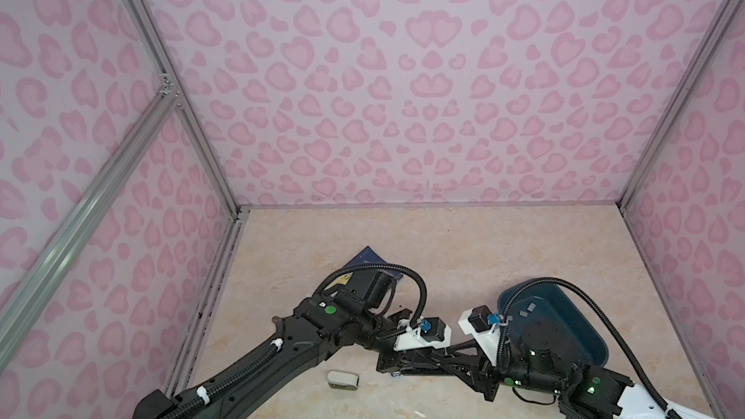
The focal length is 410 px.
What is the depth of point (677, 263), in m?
1.045
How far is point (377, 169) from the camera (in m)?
1.166
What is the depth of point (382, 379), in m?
0.899
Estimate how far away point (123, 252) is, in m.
0.819
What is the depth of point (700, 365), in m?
0.962
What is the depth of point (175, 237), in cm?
99.9
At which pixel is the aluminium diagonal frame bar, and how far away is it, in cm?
(154, 114), 86.8 cm
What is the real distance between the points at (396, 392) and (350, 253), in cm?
40.5
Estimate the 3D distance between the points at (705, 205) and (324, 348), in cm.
92.7
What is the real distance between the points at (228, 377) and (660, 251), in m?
1.112
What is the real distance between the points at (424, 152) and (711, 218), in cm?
70.3
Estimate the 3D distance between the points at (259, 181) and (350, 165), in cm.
27.8
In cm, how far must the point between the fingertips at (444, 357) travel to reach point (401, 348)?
10.8
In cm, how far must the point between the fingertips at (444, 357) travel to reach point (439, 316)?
14.1
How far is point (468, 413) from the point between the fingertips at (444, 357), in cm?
20.0
